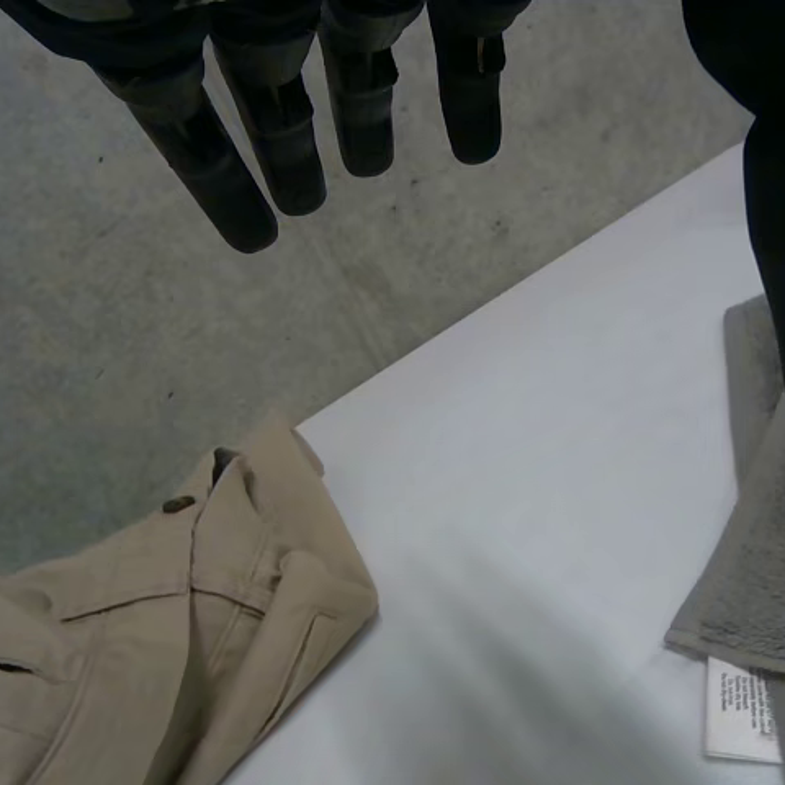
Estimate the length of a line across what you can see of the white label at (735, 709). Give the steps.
Physical span ≈ 2.2 cm
Edge pixels: (706, 709), (773, 711)
Apparent span = √((773 − 706)² + (711 − 709)²) = 67 px
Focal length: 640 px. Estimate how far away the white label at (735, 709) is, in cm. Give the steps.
Distance = focal length × physical span ÷ apparent span = 640 × 2.2 ÷ 67 = 21.0 cm
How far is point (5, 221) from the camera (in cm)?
56.3
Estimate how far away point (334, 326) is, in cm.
72.0
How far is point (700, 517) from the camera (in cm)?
31.5
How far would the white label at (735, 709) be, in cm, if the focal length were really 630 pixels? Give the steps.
Distance = focal length × physical span ÷ apparent span = 630 × 2.2 ÷ 67 = 20.7 cm
